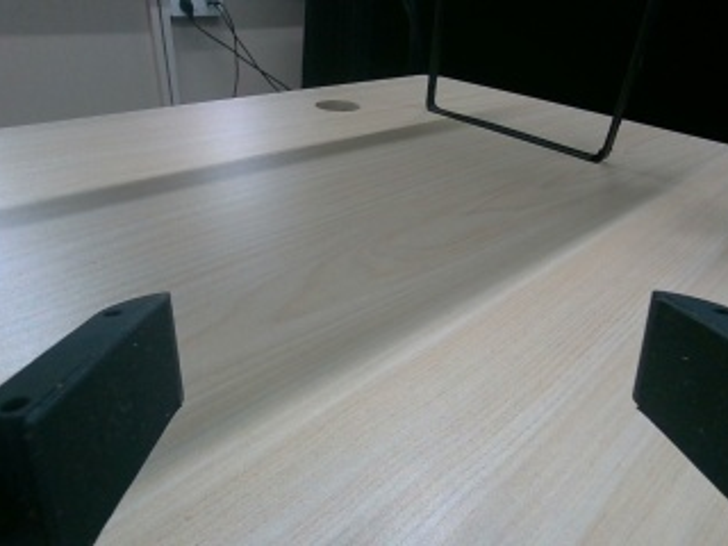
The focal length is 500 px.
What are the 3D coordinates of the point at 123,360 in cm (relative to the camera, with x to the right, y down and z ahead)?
(-3.7, 1.4, 7.6)

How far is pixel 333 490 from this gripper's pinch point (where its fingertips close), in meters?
0.084

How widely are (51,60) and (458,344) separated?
1.573 metres

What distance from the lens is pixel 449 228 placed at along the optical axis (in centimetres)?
34.2

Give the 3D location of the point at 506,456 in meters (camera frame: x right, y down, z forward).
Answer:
(0.052, 0.067, 0.180)

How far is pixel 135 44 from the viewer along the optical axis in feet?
4.846

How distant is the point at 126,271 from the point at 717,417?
0.883 feet

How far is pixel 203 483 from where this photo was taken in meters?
0.163

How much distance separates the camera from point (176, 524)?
5.93 inches

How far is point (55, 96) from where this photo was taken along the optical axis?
139.6cm

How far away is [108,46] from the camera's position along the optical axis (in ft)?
4.698

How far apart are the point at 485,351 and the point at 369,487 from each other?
9.2cm

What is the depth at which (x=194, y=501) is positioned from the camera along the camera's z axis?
15.7 cm

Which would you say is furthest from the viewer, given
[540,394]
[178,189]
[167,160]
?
[167,160]

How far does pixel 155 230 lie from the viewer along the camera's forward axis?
313 millimetres

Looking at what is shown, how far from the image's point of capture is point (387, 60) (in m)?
1.471

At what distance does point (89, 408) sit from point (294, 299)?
0.627 feet

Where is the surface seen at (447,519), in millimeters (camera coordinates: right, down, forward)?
(27, 79, 157)

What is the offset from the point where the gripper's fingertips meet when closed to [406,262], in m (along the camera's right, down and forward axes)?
(0.015, -0.014, 0.185)

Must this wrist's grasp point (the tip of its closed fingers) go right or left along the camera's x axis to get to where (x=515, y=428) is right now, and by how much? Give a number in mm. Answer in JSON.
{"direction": "right", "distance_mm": 49}

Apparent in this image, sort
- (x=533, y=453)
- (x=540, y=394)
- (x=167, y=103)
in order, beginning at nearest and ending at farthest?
(x=533, y=453)
(x=540, y=394)
(x=167, y=103)

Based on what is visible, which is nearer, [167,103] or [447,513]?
[447,513]

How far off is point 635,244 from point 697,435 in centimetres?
29.8

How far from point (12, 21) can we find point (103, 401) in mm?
1629

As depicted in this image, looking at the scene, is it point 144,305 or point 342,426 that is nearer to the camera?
point 144,305

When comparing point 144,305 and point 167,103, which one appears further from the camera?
point 167,103

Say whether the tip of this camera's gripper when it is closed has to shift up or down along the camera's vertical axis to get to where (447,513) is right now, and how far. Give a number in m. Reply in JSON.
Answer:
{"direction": "down", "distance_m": 0.070}
